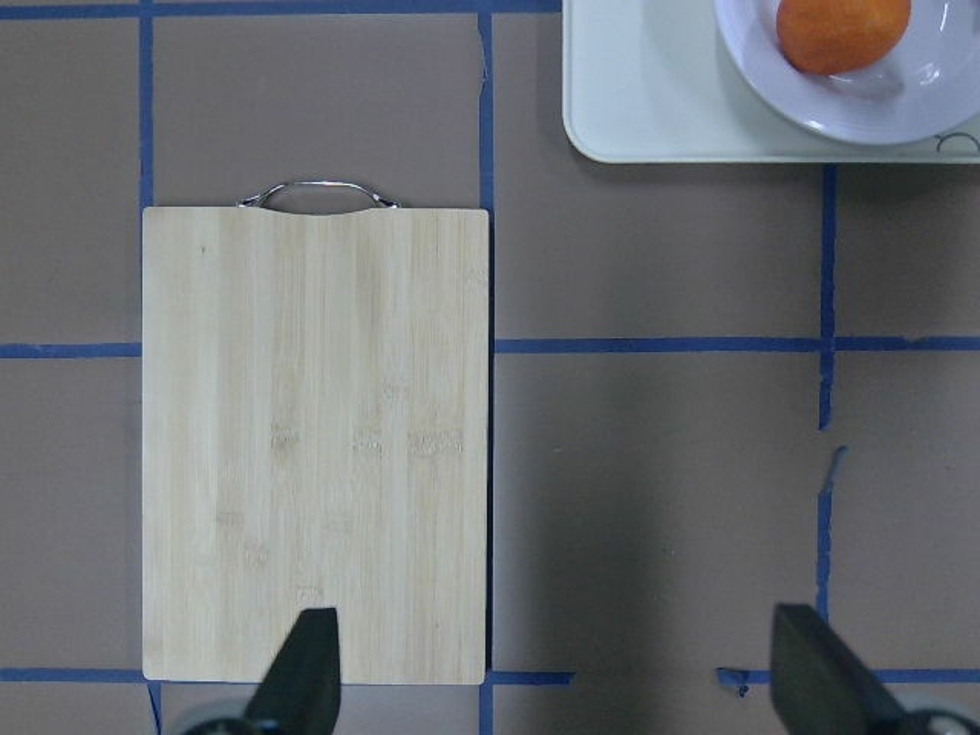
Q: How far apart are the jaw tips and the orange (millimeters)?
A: 443mm
